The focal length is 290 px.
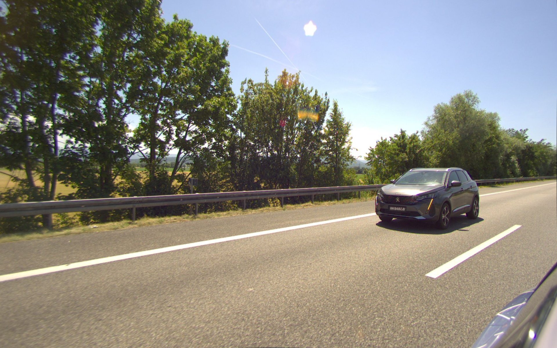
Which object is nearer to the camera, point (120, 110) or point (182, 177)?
point (120, 110)

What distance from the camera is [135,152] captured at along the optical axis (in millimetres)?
12418

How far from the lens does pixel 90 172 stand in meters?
10.5

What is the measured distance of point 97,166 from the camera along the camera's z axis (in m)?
11.2

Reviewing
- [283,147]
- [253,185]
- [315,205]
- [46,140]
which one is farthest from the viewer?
[283,147]

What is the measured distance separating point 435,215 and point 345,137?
42.9 feet

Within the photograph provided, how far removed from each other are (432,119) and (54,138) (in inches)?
1594

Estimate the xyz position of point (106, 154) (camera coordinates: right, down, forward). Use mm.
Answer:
(-6298, -581, 10807)

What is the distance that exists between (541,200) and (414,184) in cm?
1142

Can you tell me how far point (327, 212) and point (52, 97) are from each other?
36.0 ft

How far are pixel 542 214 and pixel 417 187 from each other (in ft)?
18.4

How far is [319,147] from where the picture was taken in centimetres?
1845

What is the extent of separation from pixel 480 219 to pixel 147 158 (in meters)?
13.8

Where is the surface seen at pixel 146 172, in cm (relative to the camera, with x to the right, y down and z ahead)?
(-545, 6, 1223)

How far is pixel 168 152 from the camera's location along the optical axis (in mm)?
13976

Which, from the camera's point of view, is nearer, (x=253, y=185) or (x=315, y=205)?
(x=315, y=205)

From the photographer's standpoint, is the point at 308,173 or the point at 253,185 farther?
the point at 308,173

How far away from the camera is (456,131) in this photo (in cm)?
3242

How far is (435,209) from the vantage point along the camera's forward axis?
24.4ft

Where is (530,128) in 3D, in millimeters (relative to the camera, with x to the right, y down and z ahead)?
(57589, -9091, 64802)

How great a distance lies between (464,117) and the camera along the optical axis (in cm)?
3687

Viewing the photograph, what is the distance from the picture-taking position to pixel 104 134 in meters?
10.8

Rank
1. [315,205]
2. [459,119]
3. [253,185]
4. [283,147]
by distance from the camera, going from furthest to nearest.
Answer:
[459,119] → [283,147] → [253,185] → [315,205]
